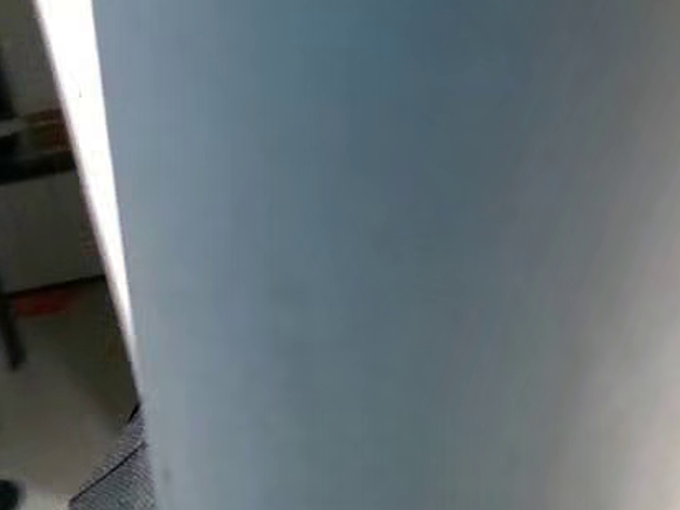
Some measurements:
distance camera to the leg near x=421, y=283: 4.8 cm
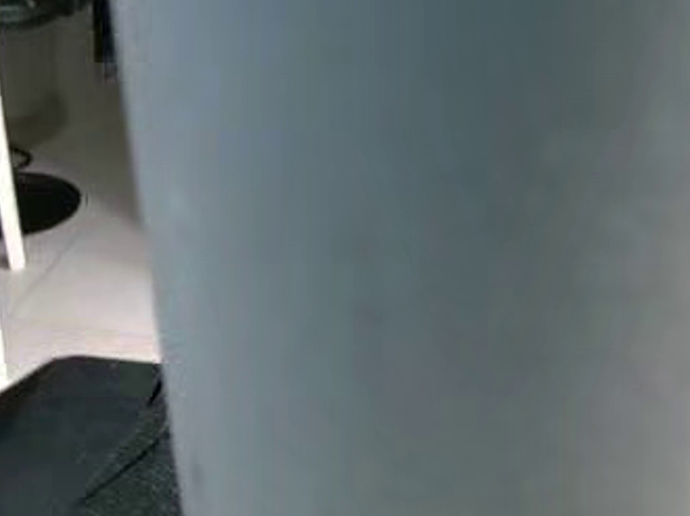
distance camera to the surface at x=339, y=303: 5.4 cm
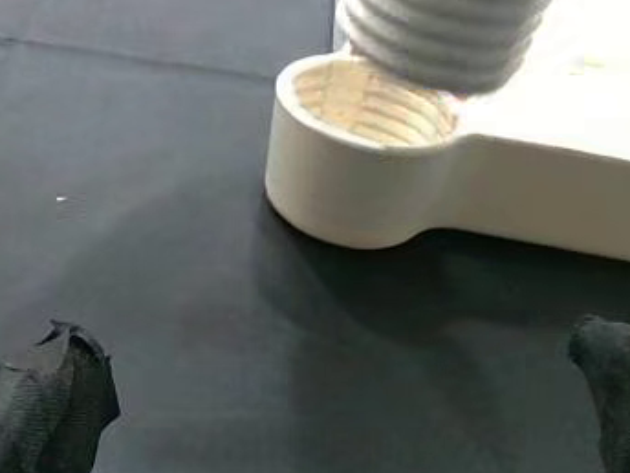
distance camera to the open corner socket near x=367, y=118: 23.0 cm
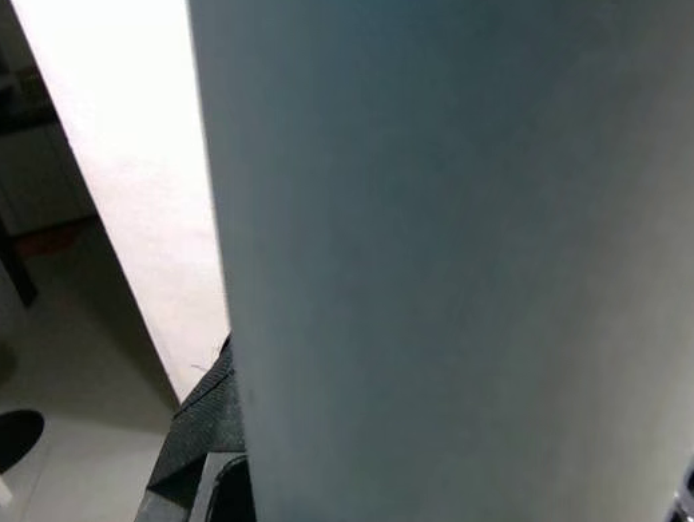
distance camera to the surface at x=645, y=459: 6.9 cm
